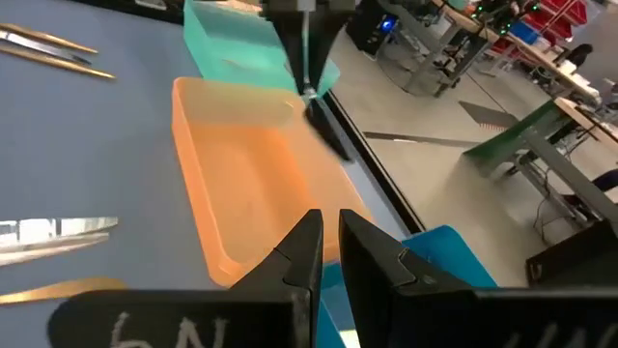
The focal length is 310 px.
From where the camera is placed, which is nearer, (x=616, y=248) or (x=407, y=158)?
(x=616, y=248)

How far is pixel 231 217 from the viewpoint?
1.182 ft

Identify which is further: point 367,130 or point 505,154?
point 505,154

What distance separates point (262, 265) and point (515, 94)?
6.162m

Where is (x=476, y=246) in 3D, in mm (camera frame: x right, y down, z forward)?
(1113, 484, 2046)

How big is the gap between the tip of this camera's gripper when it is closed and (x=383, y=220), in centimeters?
38.8

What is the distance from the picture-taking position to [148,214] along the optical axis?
32.0 centimetres

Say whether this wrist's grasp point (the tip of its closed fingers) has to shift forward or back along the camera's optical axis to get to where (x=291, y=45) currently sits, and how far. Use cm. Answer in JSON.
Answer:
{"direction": "forward", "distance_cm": 15.1}

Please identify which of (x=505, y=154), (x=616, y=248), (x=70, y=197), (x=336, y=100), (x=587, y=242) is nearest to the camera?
(x=70, y=197)

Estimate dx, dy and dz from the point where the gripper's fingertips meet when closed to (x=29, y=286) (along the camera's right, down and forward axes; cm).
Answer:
(-22.2, 6.9, 12.9)

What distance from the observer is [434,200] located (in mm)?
2179

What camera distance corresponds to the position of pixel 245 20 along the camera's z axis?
0.630m

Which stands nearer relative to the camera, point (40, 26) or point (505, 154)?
point (40, 26)

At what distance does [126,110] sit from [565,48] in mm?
6328

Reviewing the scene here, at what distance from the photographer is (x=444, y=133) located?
9.829 ft

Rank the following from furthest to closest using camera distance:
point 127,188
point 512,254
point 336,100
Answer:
point 512,254 > point 336,100 > point 127,188

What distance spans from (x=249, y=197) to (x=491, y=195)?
271.1 centimetres

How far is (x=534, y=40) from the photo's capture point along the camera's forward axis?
186.76 inches

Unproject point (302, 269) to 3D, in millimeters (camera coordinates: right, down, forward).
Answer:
(-1, 20, 66)

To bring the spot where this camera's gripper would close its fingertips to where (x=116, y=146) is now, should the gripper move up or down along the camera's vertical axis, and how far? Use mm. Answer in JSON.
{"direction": "up", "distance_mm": 47}

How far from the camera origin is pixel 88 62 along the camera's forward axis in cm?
42.1

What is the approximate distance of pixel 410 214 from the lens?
492 mm

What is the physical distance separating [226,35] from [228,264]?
1.681 feet

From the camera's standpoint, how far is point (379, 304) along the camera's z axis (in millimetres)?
70

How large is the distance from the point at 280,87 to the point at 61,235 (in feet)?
1.247

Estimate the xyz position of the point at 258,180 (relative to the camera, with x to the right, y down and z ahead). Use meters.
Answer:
(-0.064, 0.011, 0.418)

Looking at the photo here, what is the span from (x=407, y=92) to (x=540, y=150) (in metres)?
1.329
